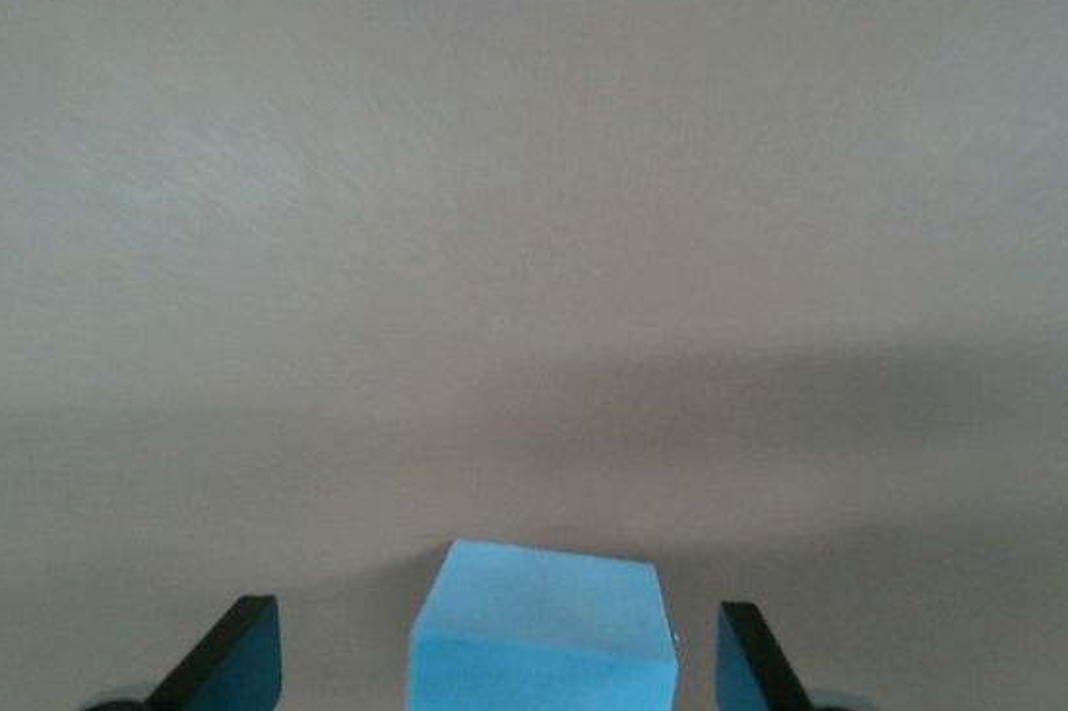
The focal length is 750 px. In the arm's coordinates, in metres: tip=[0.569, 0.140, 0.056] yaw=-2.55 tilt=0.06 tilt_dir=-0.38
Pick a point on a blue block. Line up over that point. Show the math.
Blue block: at (541, 673)
Spot straight below the gripper: (507, 612)
Offset right in the image ~ 0.008 m
Offset up in the image ~ -0.009 m
Image right, in the arm's axes = (cos(yaw), sin(yaw)) = (cos(-2.55), sin(-2.55)) = (-0.830, -0.558)
Image up, in the arm's axes = (-sin(yaw), cos(yaw)) = (0.558, -0.830)
Move = offset right * image right + offset up * image up = 0.008 * (-0.830, -0.558) + (-0.009) * (0.558, -0.830) = (-0.012, 0.003) m
Goal = tip + move = (0.569, 0.140) + (-0.012, 0.003) = (0.557, 0.143) m
Distance to move = sqrt((-0.012)**2 + 0.003**2) = 0.012 m
Lined up before the move (within 0.02 m)? 0.012 < 0.02, so yes
